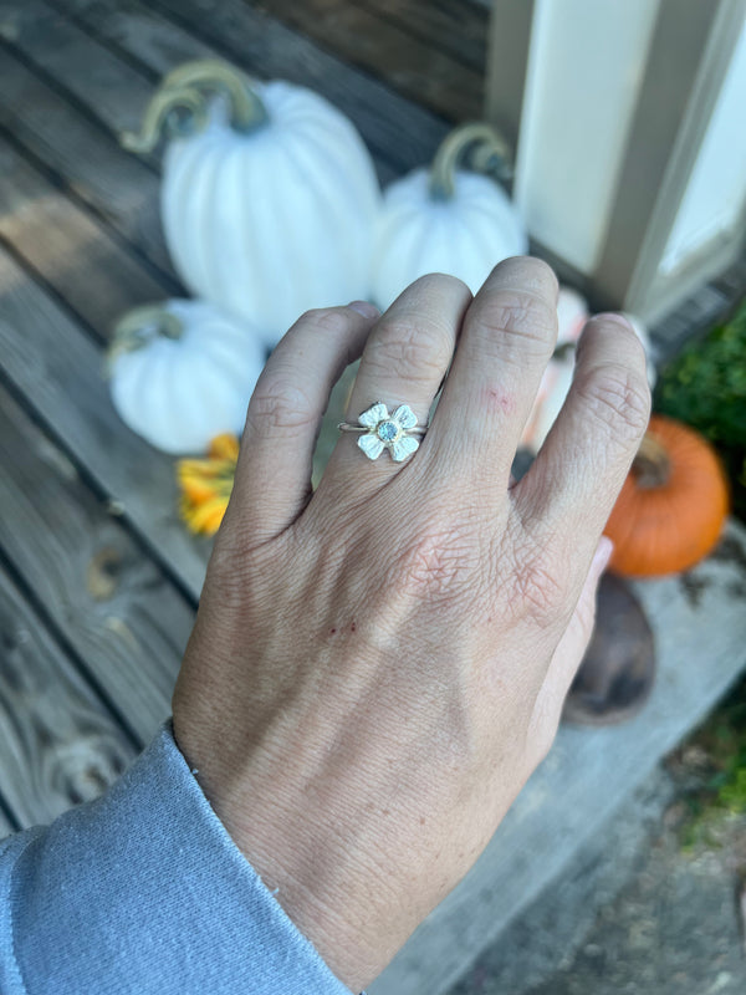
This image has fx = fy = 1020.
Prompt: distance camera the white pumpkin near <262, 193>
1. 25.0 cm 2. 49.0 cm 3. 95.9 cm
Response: 3

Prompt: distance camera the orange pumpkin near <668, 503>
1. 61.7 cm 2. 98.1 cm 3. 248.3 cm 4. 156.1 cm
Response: 2

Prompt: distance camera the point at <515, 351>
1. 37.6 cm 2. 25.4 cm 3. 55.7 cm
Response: 3

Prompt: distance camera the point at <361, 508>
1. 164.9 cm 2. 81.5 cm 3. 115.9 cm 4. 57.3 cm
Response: 4

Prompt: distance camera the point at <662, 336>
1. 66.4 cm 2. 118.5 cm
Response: 2

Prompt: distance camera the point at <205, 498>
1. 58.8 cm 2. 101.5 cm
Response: 2

